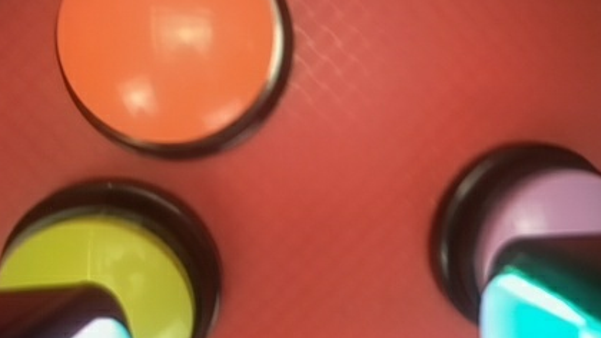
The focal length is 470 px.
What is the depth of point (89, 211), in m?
0.163
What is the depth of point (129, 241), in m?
0.161
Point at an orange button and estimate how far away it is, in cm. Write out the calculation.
Location: (175, 29)
Endpoints: (57, 40), (289, 40)
Span in the image = 289 - 57 = 232 px
True span ~ 7.9 cm
Distance = focal length * true span / span in the image = 470 * 7.9 / 232 = 16.0 cm
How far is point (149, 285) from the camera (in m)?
0.163
